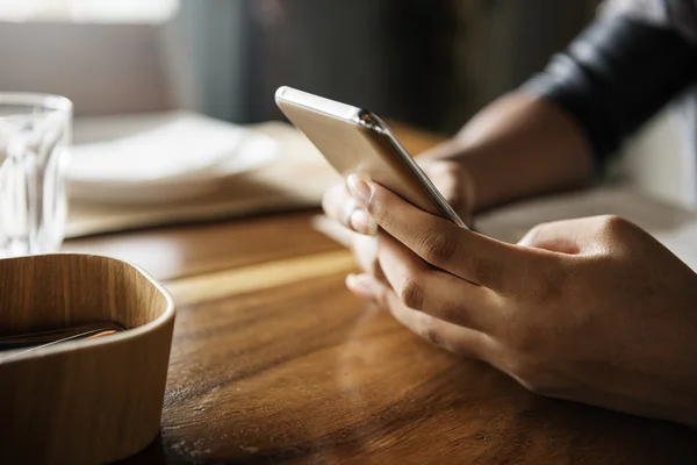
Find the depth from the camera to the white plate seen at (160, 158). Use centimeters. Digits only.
96.9
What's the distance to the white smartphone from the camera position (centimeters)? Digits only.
58.8
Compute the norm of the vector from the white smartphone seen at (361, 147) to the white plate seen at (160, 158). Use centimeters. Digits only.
41.8
